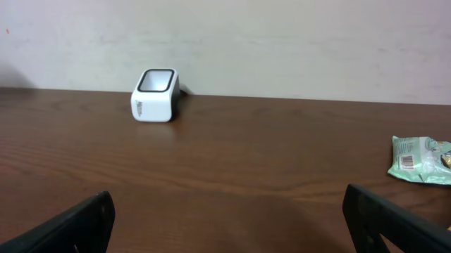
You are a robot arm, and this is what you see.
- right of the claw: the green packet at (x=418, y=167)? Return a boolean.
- true
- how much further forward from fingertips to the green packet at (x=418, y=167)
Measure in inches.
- approximately 8.2 in
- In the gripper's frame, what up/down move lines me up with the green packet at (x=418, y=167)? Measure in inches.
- down: 4.9 in
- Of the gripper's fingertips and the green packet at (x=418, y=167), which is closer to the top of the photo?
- the green packet at (x=418, y=167)
